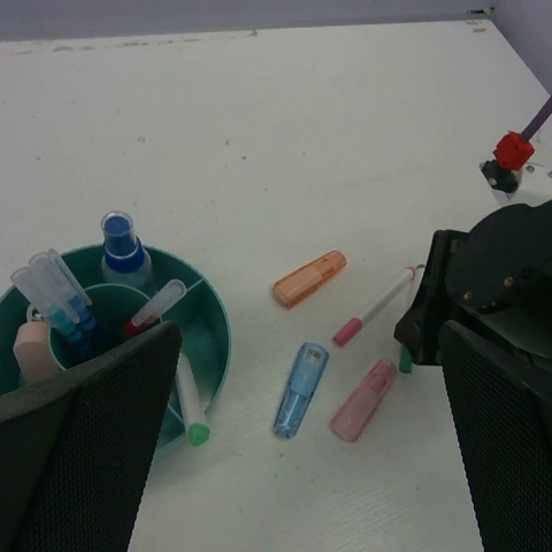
Input: I want to know how far the teal organizer at (200,316) is from the green cap at (198,434). Use centimeters. Reply in plain English.
Output: The 3D distance between the teal organizer at (200,316) and the green cap at (198,434) comes to 12.6 cm.
Input: Judging by the image, how wide do you think the pink cap at (349,422) is in centimeters? Reply in plain English.
Output: The real-world width of the pink cap at (349,422) is close to 2.5 cm.
Input: Before I go further, how long is the pink cap at (349,422) in centimeters? Reply in plain English.
Output: Taking its longest dimension, the pink cap at (349,422) measures about 8.5 cm.
Input: If you measured from the camera, would the pink cap at (349,422) or the green cap at (198,434) be closer? Reply in plain English.
Output: Of the pink cap at (349,422) and the green cap at (198,434), the shallower in depth is the green cap.
